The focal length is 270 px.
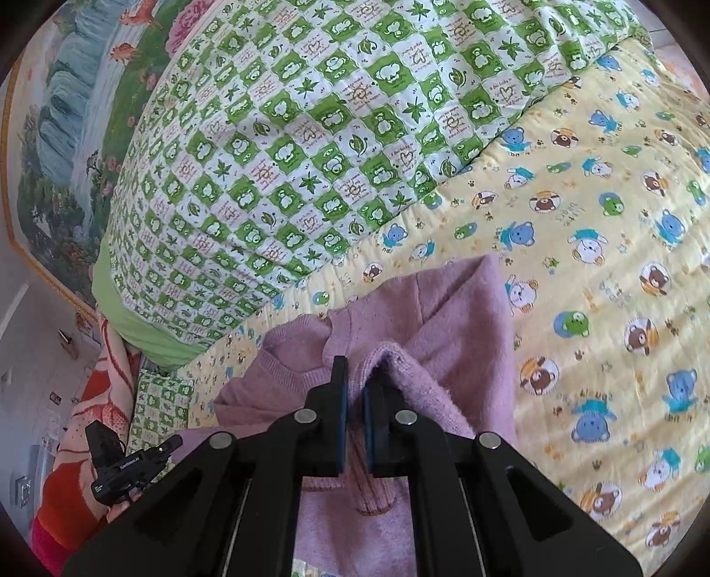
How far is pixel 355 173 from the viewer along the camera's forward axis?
1.045 ft

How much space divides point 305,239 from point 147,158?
12.52 inches

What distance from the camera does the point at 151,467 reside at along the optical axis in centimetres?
27.4

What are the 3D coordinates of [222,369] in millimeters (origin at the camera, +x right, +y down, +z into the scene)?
(-286, 167, 537)

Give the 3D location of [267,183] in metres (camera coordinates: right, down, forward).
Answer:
(-0.112, -0.144, 0.326)

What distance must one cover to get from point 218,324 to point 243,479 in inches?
22.24

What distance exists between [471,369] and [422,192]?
9.35 inches

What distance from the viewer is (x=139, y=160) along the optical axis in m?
0.330

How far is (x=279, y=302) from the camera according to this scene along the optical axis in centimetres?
45.3

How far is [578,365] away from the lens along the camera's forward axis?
5.63 inches

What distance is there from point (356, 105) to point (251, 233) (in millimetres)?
234

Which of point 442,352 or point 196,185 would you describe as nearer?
point 442,352

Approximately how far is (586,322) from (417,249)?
20.6 centimetres

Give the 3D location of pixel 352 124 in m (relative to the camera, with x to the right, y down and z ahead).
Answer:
(0.000, -0.193, 0.272)

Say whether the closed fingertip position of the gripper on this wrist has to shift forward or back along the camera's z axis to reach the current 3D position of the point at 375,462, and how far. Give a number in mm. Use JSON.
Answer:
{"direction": "back", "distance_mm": 63}

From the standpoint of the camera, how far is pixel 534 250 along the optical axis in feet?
0.643

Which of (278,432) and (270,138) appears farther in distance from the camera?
(270,138)

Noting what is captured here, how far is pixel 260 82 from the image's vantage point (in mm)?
250

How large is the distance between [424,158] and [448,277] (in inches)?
6.44

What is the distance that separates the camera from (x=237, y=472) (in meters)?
0.060

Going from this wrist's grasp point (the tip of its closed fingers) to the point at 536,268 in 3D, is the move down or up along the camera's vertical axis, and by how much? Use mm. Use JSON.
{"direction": "up", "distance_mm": 57}

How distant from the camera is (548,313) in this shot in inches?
6.87

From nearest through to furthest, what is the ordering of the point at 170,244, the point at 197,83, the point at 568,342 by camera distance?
the point at 568,342
the point at 197,83
the point at 170,244

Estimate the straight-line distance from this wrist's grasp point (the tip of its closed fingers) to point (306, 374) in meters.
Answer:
0.223

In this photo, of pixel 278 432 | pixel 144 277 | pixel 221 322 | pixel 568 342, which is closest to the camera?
pixel 278 432

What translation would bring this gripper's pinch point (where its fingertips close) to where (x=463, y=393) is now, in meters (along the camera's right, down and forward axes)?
(0.078, 0.035, 0.045)
